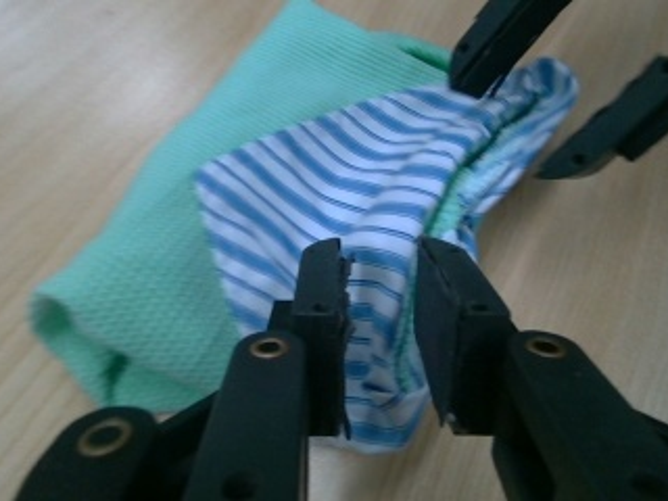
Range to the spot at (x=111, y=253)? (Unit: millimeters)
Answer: 142 mm
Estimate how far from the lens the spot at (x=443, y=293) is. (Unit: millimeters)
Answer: 81 mm
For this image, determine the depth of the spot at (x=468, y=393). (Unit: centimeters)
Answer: 7.5 cm
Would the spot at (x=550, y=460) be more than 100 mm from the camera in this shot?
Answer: no
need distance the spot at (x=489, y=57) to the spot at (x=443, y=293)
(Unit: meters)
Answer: 0.120 m
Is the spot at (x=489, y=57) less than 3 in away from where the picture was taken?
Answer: no
